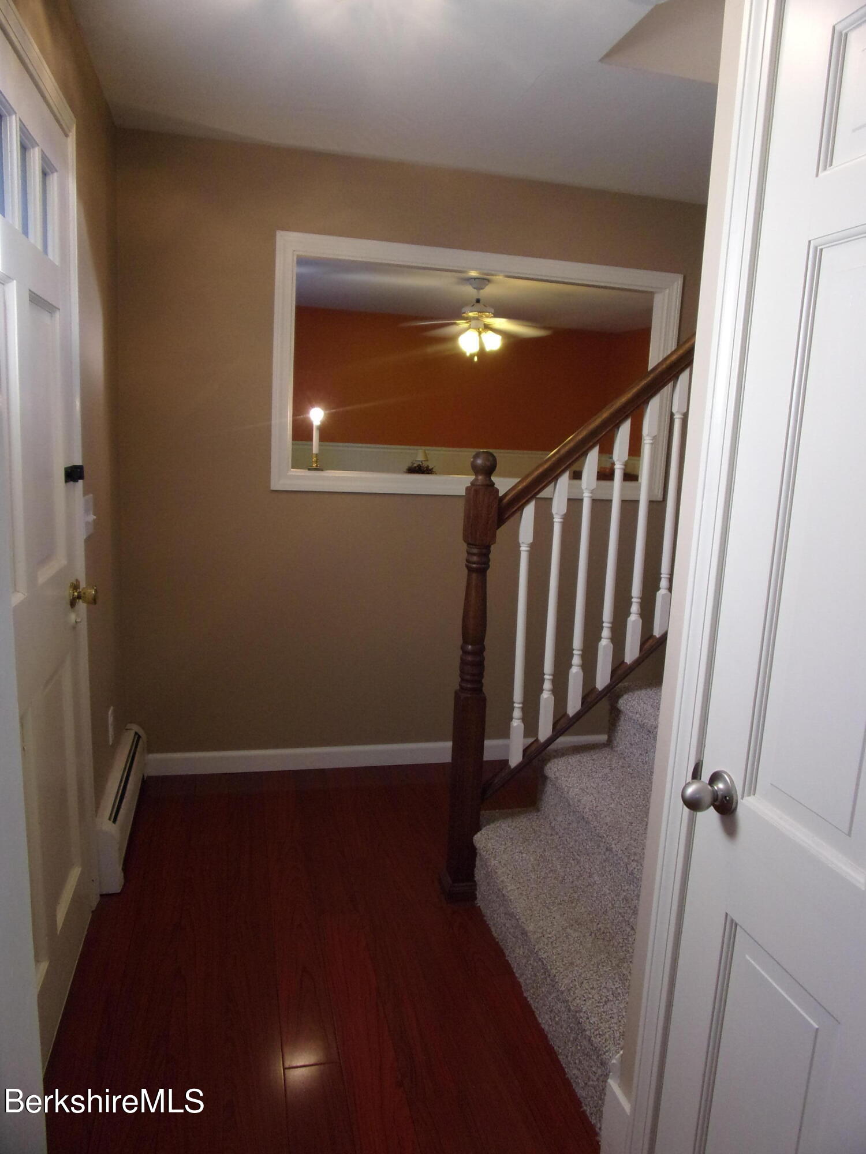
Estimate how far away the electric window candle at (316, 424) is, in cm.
319.4
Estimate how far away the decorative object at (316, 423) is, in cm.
319.4
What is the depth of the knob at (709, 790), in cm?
118.0
